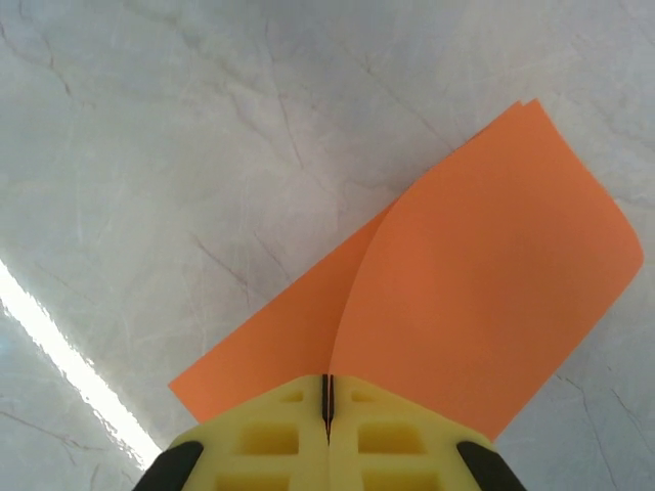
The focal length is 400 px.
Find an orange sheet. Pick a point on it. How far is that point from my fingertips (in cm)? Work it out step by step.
Where the fingertips would meet: pixel (329, 398), depth ≈ 9.3 cm
Orange sheet: pixel (453, 304), depth ≈ 16.8 cm
Ahead = object depth - fingertip depth = 16.8 - 9.3 = 7.5 cm
Right of the fingertips ≈ 5.3 cm
Down from the fingertips ≈ -1.1 cm
Straight-line distance = √(ahead² + right² + down²) = √(7.5² + 5.3² + (-1.1)²) = 9.2 cm
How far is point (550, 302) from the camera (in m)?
0.176
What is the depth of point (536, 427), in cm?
17.4
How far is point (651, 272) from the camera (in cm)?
19.0
